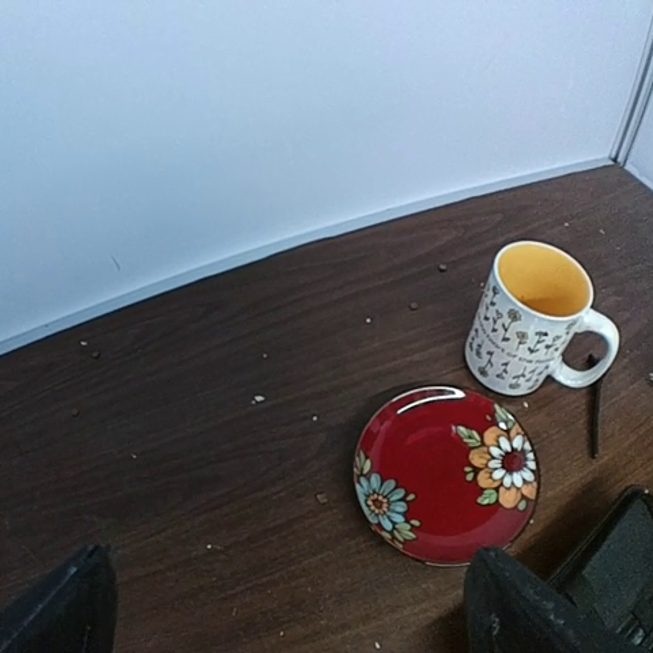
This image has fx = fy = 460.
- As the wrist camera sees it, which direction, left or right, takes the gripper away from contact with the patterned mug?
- Left
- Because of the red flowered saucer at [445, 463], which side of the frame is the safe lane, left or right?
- Left
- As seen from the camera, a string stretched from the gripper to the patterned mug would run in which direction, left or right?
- Right
